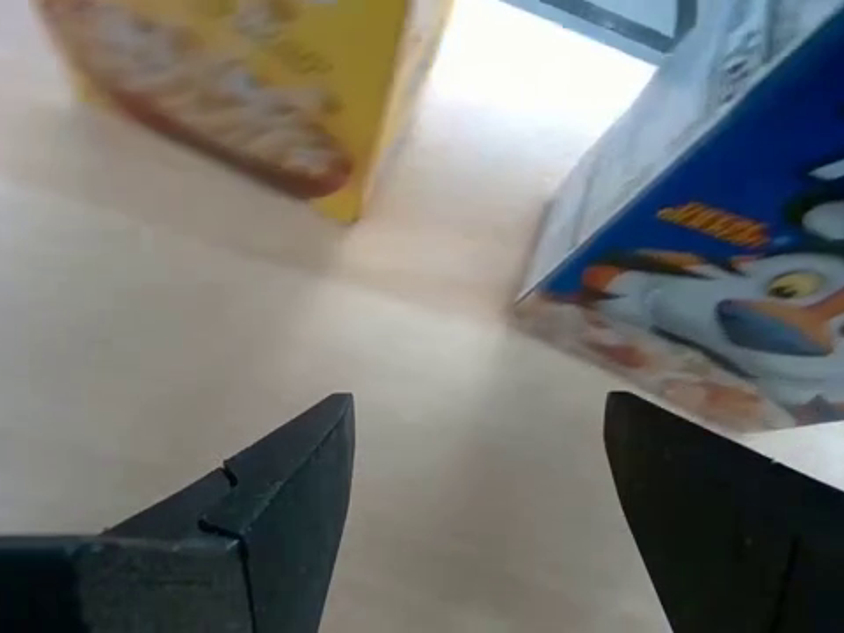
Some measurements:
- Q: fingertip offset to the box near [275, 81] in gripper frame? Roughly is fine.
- left: 4 cm, up: 6 cm, forward: 1 cm
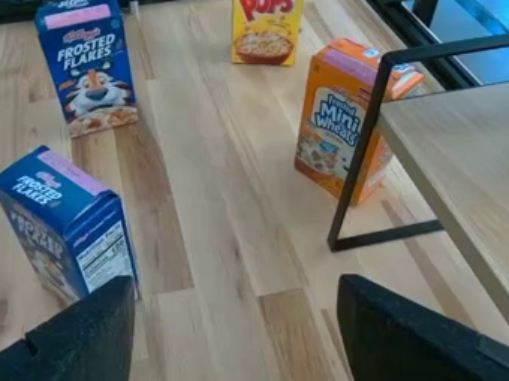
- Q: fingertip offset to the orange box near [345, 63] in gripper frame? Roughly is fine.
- right: 10 cm, up: 3 cm, forward: 28 cm
